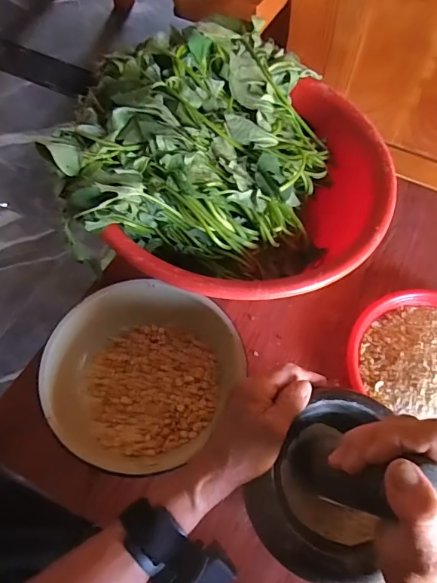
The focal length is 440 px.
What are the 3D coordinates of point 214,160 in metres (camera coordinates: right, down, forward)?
(-0.004, -0.136, 0.454)

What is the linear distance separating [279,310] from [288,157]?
179 millimetres

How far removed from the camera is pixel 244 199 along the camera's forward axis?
45.5 centimetres

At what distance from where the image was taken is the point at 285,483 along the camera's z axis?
0.383 meters

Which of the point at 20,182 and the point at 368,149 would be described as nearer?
the point at 368,149

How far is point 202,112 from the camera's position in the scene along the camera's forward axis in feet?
1.596

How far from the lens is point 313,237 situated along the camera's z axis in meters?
0.568

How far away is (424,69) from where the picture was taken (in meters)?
0.723

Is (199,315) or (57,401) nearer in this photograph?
(57,401)

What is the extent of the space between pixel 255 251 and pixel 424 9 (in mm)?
456

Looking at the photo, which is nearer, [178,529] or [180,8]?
[178,529]

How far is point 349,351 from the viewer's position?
0.489m

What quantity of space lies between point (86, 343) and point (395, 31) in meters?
0.655

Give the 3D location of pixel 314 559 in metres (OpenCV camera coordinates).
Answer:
(0.069, 0.193, 0.316)

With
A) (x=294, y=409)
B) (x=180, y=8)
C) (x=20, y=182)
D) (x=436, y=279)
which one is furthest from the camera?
(x=20, y=182)

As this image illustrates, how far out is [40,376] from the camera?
1.328ft

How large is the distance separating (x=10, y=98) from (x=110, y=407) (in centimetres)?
113.1

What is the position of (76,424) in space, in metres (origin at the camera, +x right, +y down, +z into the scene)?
(-0.133, 0.124, 0.409)

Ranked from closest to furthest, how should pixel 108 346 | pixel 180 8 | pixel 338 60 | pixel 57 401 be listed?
pixel 57 401
pixel 108 346
pixel 180 8
pixel 338 60

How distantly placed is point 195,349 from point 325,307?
0.568 feet

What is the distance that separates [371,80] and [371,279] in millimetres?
419

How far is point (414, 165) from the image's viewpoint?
0.850 m

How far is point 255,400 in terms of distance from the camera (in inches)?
13.67
